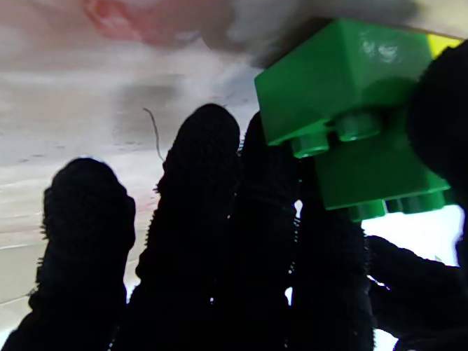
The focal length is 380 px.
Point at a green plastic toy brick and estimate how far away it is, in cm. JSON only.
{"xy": [344, 78], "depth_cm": 7.9}
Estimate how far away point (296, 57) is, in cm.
8.9
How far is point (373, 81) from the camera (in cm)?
7.9
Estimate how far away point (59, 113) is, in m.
0.11
